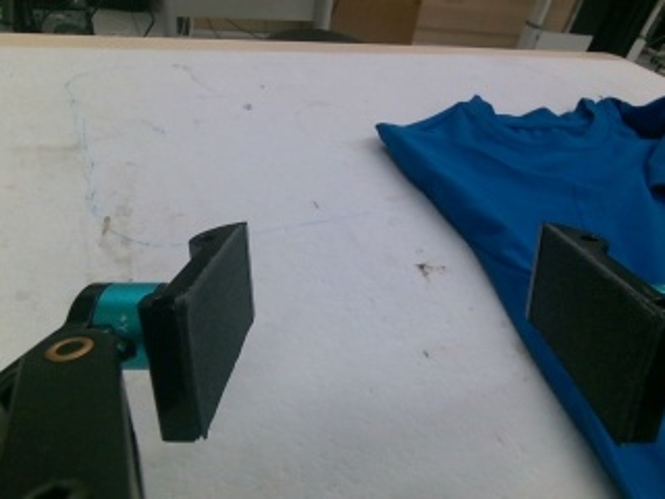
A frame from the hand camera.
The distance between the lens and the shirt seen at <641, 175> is 29 cm.
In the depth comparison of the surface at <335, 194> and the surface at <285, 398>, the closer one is the surface at <285, 398>.
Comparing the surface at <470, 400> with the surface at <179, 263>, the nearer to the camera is the surface at <470, 400>.
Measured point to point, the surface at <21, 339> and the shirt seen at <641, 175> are 34 cm apart.
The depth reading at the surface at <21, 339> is 13 cm.
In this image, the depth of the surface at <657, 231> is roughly 24 cm.
